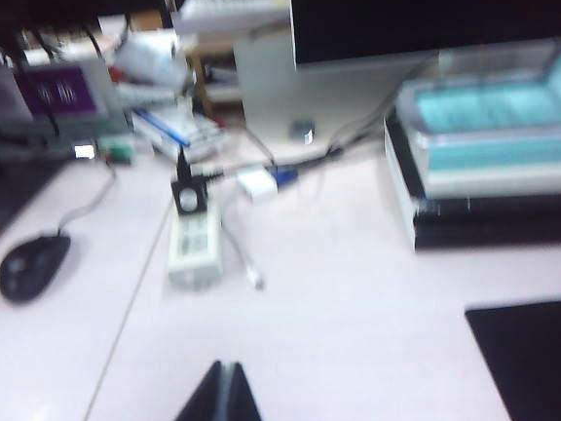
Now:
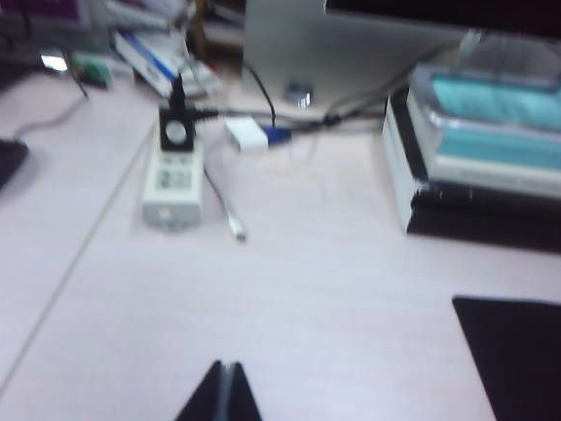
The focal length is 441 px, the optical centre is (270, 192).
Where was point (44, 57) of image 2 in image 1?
[76, 149]
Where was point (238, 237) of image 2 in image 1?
[256, 285]
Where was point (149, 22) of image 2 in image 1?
[158, 97]
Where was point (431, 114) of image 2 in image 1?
[417, 136]
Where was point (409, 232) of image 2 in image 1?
[417, 249]
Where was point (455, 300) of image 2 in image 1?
[467, 312]
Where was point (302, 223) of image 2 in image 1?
[315, 260]
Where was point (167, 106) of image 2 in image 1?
[176, 178]
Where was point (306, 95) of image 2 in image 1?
[308, 132]
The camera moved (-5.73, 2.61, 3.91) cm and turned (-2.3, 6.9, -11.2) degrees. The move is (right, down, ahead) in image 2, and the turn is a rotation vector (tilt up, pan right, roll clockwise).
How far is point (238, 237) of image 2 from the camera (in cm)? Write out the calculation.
Match in image 1: (256, 285)
Lens distortion: small
Without the rotation = (256, 285) rotated by (2.3, -6.9, 11.2) degrees = (187, 258)
Parallax in x = 187 − 238 = -51 px
Pixels from centre = 187 − 270 = -83 px
Depth = (focal length × move right − pixels from centre × move ahead) / parallax = (441 × (-5.73) − (-83) × 3.91) / (-51) = (-2526.93 − (-324.53)) / (-51) = -2202.4 / (-51) = 43.2 cm
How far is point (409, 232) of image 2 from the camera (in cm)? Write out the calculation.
Match in image 1: (417, 249)
Lens distortion: small
Without the rotation = (417, 249) rotated by (2.3, -6.9, 11.2) degrees = (348, 251)
Parallax in x = 348 − 409 = -61 px
Pixels from centre = 348 − 270 = 78 px
Depth = (focal length × move right − pixels from centre × move ahead) / parallax = (441 × (-5.73) − 78 × 3.91) / (-61) = (-2526.93 − 304.98) / (-61) = -2831.91 / (-61) = 46.4 cm
